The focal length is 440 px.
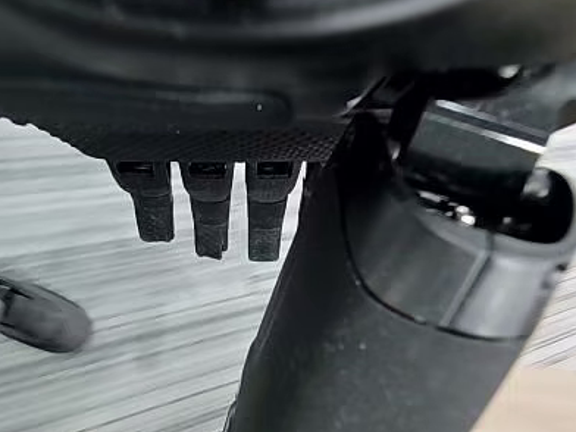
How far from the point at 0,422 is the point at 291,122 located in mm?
611

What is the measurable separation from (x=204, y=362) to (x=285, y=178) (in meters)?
0.568

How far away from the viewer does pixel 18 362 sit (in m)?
0.513

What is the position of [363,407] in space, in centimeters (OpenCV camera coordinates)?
(1.1, 2.9, 6.8)

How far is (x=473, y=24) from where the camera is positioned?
0.051 m

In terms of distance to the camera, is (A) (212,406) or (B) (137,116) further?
(A) (212,406)

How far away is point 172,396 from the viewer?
59.9cm

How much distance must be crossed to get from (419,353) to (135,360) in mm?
591

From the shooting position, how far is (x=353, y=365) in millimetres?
66

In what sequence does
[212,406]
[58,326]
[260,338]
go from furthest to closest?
[212,406], [58,326], [260,338]

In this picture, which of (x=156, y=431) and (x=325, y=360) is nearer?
(x=325, y=360)

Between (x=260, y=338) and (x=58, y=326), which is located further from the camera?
(x=58, y=326)

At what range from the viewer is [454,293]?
0.058 meters

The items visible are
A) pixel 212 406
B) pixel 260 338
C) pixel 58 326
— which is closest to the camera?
pixel 260 338

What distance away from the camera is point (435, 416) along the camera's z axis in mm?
68

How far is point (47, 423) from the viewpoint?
1.714 ft

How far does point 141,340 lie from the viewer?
23.09 inches

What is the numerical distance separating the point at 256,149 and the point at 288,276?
2.5 centimetres

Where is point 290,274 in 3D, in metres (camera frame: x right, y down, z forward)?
(0.000, 0.010, 0.074)

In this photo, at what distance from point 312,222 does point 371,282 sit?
0.014 metres

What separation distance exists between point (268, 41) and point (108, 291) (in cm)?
58.4

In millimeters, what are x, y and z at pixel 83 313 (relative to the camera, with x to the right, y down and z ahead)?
(-250, 119, 519)

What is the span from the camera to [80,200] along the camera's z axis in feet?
1.855
